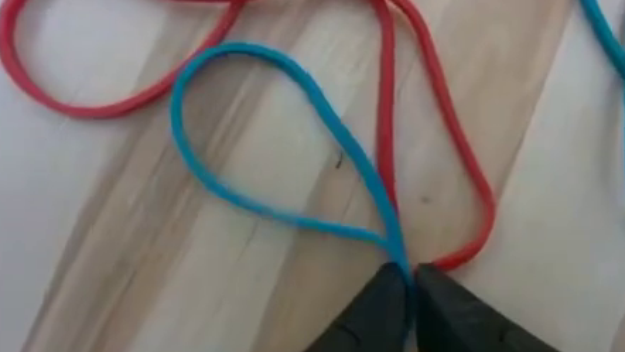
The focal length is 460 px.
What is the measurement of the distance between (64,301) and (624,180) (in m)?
0.132

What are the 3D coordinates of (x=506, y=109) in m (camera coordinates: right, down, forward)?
(0.046, -0.016, 0.106)

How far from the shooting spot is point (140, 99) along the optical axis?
0.104m

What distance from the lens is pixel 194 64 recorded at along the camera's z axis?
10.4 centimetres

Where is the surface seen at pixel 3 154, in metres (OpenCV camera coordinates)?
(-0.064, -0.004, 0.105)

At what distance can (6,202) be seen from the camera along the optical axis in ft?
0.340

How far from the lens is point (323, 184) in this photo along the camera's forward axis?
0.343ft

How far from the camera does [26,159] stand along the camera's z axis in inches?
4.11

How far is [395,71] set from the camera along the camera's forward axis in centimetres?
10.7

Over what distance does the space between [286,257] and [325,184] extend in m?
0.019

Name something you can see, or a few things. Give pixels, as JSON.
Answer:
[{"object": "red band", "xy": [448, 159]}, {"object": "blue band", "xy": [265, 130]}]

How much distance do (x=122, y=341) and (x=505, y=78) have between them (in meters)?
0.106

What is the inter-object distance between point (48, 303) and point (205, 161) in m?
0.045

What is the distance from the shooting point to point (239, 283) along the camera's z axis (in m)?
0.102

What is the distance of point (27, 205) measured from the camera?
0.104m
